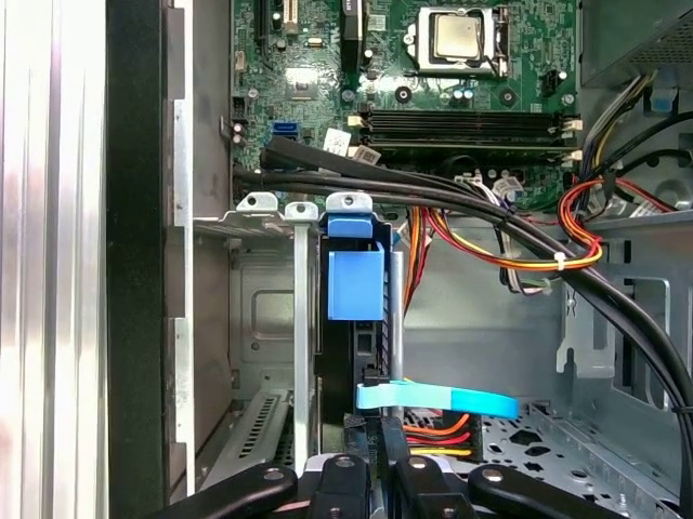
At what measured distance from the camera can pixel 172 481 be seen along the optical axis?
0.488 ft

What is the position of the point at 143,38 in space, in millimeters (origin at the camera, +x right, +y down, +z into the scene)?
(-68, -76, 141)

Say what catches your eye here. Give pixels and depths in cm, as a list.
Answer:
- disk (353, 287): 16.1 cm

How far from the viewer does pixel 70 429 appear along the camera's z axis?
0.318m

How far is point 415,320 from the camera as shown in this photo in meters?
0.321

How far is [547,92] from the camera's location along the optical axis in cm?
30.0

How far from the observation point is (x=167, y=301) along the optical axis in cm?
14.7

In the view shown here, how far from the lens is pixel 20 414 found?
31.7 cm

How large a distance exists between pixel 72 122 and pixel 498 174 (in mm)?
312

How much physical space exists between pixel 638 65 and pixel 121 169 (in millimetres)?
318

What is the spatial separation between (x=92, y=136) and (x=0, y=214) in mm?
89

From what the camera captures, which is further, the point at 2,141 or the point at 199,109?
the point at 2,141

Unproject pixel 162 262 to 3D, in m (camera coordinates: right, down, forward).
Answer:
(-0.062, -0.001, 0.144)

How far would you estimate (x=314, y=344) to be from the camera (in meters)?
0.169

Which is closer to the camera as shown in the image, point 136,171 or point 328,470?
point 328,470

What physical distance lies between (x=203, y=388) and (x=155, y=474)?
9.0 cm

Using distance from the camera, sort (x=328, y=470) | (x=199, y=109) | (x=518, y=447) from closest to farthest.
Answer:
(x=328, y=470), (x=199, y=109), (x=518, y=447)

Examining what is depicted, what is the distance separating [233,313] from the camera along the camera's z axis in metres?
0.313
